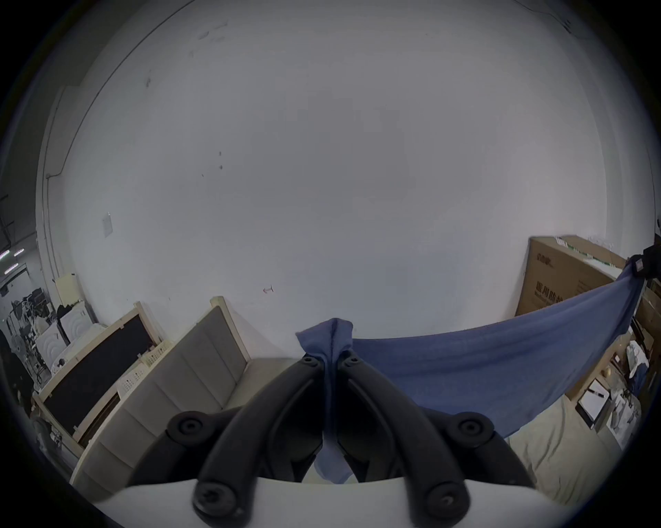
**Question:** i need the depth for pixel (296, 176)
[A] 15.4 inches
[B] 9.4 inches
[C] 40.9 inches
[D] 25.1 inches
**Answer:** [D]

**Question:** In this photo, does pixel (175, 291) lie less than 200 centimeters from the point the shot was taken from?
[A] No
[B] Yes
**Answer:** [B]

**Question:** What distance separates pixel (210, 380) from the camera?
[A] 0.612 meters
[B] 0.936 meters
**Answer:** [A]

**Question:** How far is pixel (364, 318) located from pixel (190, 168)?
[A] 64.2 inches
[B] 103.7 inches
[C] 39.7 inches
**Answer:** [C]

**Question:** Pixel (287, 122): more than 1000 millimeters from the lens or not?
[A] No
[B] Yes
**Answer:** [A]

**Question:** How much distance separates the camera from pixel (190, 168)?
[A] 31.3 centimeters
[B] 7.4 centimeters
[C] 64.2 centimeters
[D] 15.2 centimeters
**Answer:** [C]

